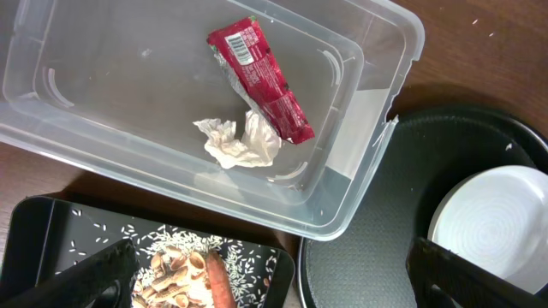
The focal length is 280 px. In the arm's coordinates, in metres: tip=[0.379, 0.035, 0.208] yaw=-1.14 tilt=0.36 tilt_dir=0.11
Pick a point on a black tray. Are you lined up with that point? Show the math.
Black tray: at (52, 222)
Going straight down, the gripper lands at: (251, 167)
Error right in the image: about -0.207 m
Error up in the image: about -0.061 m
Image right, in the arm's axes = (cos(yaw), sin(yaw)) = (cos(-1.14), sin(-1.14)) = (0.418, -0.909)
Image up, in the arm's axes = (-sin(yaw), cos(yaw)) = (0.909, 0.418)
Move = error right * image right + error up * image up = -0.207 * (0.418, -0.909) + (-0.061) * (0.909, 0.418) = (-0.142, 0.163) m
Target = tip + move = (0.379, 0.035) + (-0.142, 0.163) = (0.237, 0.198) m
Length of the move = sqrt((-0.142)^2 + 0.163^2) = 0.216 m
Lined up (within 0.02 m)? 0.216 >= 0.02, so no
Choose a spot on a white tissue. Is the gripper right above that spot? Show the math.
White tissue: at (250, 153)
Going straight down, the gripper lands at: (251, 167)
Error right in the image: about -0.001 m
Error up in the image: about 0.014 m
Image right, in the arm's axes = (cos(yaw), sin(yaw)) = (cos(-1.14), sin(-1.14)) = (0.418, -0.909)
Image up, in the arm's axes = (-sin(yaw), cos(yaw)) = (0.909, 0.418)
Move = error right * image right + error up * image up = -0.001 * (0.418, -0.909) + 0.014 * (0.909, 0.418) = (0.012, 0.007) m
Target = tip + move = (0.379, 0.035) + (0.012, 0.007) = (0.391, 0.042) m
Length of the move = sqrt(0.012^2 + 0.007^2) = 0.014 m
Lined up (within 0.02 m)? 0.014 < 0.02, so yes
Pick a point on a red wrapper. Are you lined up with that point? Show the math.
Red wrapper: at (238, 43)
Going straight down, the gripper lands at: (251, 167)
Error right in the image: about -0.012 m
Error up in the image: about 0.121 m
Image right, in the arm's axes = (cos(yaw), sin(yaw)) = (cos(-1.14), sin(-1.14)) = (0.418, -0.909)
Image up, in the arm's axes = (-sin(yaw), cos(yaw)) = (0.909, 0.418)
Move = error right * image right + error up * image up = -0.012 * (0.418, -0.909) + 0.121 * (0.909, 0.418) = (0.105, 0.061) m
Target = tip + move = (0.379, 0.035) + (0.105, 0.061) = (0.484, 0.096) m
Length of the move = sqrt(0.105^2 + 0.061^2) = 0.121 m
Lined up (within 0.02 m)? 0.121 >= 0.02, so no
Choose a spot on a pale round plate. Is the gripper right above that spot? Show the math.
Pale round plate: at (490, 221)
Going straight down, the gripper lands at: (251, 167)
Error right in the image: about 0.307 m
Error up in the image: about -0.079 m
Image right, in the arm's axes = (cos(yaw), sin(yaw)) = (cos(-1.14), sin(-1.14)) = (0.418, -0.909)
Image up, in the arm's axes = (-sin(yaw), cos(yaw)) = (0.909, 0.418)
Move = error right * image right + error up * image up = 0.307 * (0.418, -0.909) + (-0.079) * (0.909, 0.418) = (0.057, -0.312) m
Target = tip + move = (0.379, 0.035) + (0.057, -0.312) = (0.436, -0.277) m
Length of the move = sqrt(0.057^2 + (-0.312)^2) = 0.317 m
Lined up (within 0.02 m)? 0.317 >= 0.02, so no
